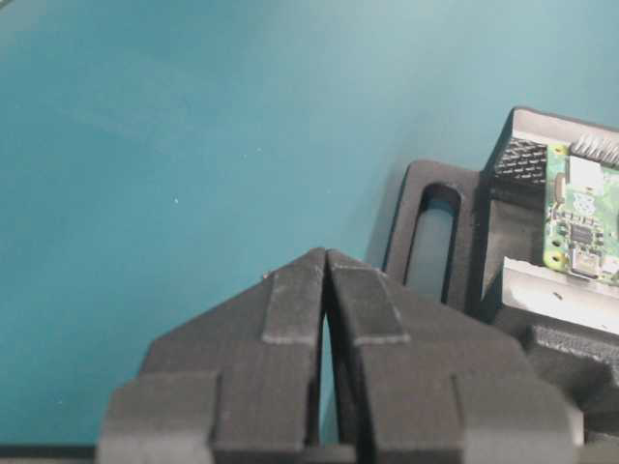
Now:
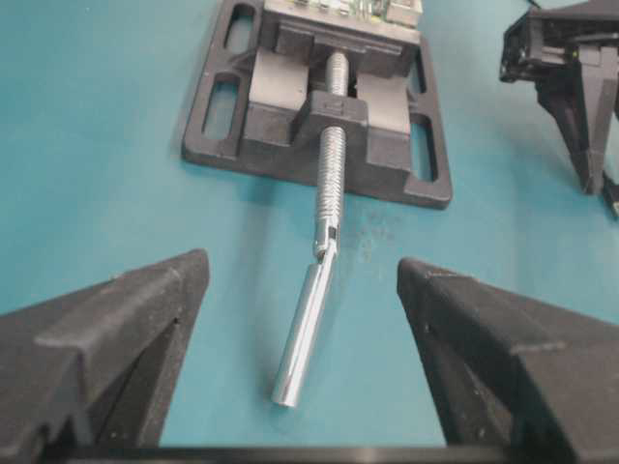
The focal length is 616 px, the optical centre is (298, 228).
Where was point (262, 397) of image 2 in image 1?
out of view
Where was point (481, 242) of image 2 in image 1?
out of view
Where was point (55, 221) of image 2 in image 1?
out of view
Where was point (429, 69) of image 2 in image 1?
out of view
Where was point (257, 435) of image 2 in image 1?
out of view
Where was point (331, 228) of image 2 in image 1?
out of view
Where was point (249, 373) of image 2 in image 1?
out of view
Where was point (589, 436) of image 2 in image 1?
on the gripper
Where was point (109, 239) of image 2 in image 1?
out of view
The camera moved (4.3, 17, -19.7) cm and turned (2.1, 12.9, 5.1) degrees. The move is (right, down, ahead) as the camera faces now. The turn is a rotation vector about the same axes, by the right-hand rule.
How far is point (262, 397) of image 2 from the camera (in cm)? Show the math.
Match in image 1: out of view, so can't triangulate
Estimated depth ≈ 27.0 cm
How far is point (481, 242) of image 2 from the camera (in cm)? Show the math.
Match in image 1: out of view, so can't triangulate
Estimated depth ≈ 36.4 cm
